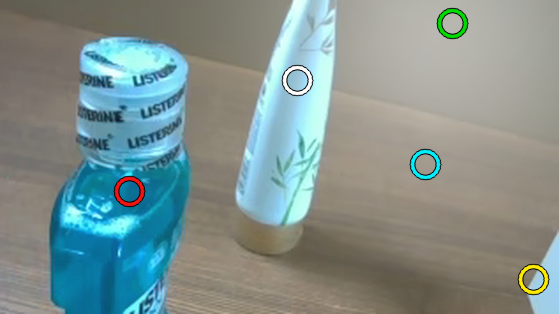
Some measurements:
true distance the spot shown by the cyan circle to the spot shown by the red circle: 37.6 centimeters
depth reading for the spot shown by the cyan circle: 51.2 centimeters
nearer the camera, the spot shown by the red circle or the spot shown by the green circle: the spot shown by the red circle
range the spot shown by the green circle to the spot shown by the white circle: 31.4 centimeters
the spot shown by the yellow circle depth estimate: 37.9 centimeters
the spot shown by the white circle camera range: 31.3 centimeters
